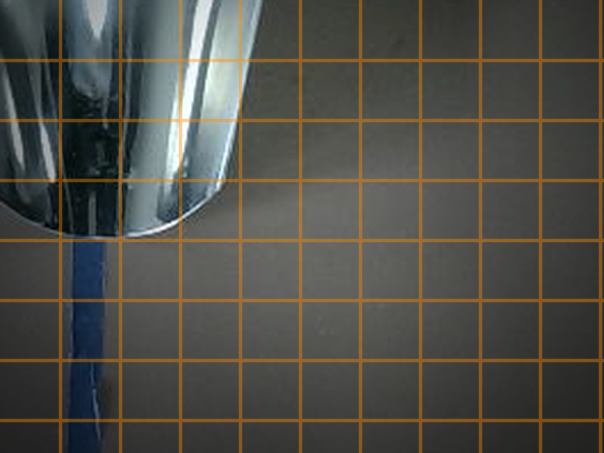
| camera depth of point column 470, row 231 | 339 millimetres |
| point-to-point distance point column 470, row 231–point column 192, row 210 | 86 millimetres |
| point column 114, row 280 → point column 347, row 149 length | 82 millimetres |
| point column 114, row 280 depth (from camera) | 315 millimetres |
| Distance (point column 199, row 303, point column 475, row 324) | 85 millimetres |
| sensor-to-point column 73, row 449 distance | 307 millimetres |
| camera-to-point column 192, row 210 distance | 321 millimetres |
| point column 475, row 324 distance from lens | 336 millimetres |
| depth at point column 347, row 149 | 334 millimetres |
